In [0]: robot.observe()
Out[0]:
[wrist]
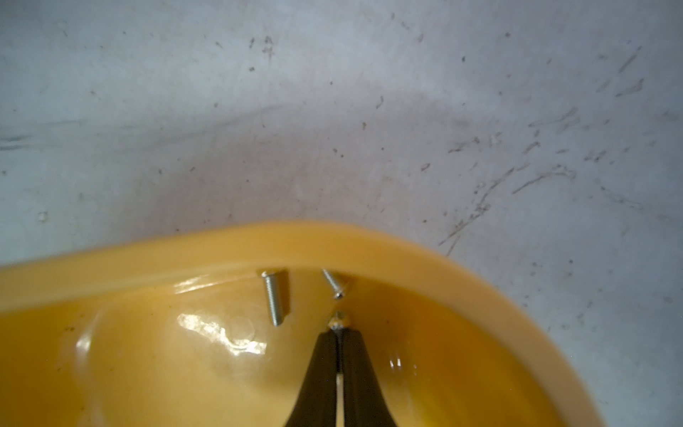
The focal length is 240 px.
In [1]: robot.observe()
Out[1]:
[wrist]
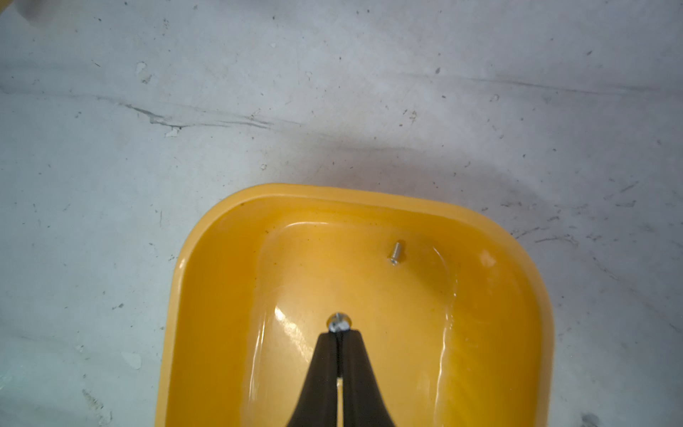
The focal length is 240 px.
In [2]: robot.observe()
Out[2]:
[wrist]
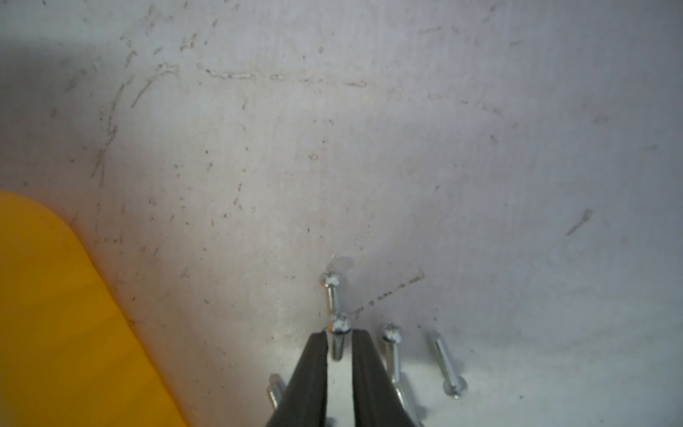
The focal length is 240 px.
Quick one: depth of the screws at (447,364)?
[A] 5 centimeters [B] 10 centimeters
B
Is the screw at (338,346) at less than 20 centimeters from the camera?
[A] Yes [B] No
A
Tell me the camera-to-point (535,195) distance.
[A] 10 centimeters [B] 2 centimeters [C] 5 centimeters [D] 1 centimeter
A
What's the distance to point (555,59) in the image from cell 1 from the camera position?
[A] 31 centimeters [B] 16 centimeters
B
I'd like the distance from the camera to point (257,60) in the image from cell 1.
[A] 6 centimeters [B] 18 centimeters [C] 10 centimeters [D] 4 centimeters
B
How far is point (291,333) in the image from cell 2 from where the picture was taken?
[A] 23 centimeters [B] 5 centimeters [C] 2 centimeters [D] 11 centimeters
D
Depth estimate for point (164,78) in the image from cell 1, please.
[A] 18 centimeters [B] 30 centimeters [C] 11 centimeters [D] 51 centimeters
A
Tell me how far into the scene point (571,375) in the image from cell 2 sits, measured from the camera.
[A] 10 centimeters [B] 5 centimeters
A
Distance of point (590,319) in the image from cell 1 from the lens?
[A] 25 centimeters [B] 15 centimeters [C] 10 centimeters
B
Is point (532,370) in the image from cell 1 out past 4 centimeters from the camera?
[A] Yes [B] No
A
